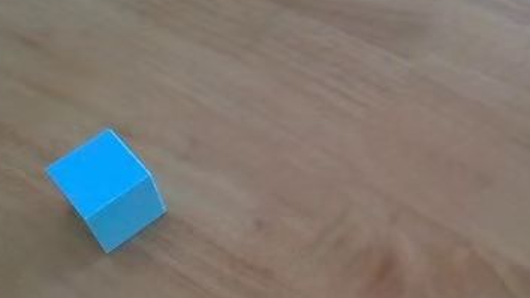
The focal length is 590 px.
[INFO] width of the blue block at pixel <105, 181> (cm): 3.0
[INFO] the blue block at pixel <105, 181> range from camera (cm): 22.3
